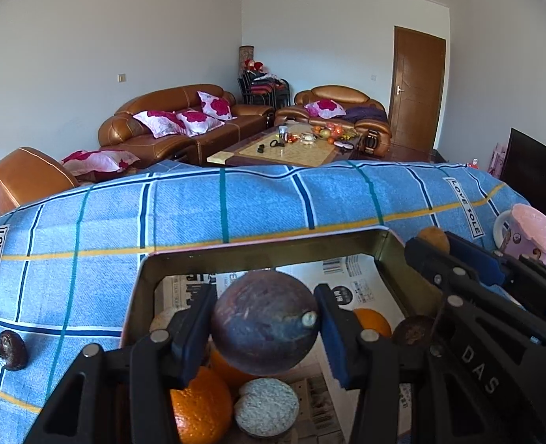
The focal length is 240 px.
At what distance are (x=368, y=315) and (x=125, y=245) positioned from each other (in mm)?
210

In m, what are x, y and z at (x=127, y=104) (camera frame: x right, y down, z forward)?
(-1.463, -1.211, 1.918)

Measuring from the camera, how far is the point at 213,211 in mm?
217

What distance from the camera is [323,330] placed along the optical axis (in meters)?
0.09

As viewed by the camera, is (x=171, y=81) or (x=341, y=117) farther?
(x=341, y=117)

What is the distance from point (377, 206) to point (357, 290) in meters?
0.10

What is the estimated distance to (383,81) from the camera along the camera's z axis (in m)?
3.14

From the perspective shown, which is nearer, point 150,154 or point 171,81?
point 150,154

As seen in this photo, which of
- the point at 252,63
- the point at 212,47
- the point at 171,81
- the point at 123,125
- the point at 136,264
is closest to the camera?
the point at 136,264

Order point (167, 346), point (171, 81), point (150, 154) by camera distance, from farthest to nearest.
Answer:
point (171, 81), point (150, 154), point (167, 346)

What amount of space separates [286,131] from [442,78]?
3405 mm

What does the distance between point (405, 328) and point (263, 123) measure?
3.12 meters

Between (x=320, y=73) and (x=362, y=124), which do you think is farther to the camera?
(x=320, y=73)

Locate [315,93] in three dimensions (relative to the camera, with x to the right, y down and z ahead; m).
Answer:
(0.663, -1.951, 3.273)

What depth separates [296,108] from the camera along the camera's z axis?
3.09 m

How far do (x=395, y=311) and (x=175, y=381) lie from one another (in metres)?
0.17

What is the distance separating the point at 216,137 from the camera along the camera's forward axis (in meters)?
2.10

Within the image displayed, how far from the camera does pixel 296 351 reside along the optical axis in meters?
0.08

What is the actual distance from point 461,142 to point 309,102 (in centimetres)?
235.9

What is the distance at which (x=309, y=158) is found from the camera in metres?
1.40

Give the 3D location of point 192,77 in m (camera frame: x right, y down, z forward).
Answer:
(-1.081, -1.982, 2.742)

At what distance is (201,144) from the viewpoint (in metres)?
1.91

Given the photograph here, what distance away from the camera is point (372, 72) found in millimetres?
3131
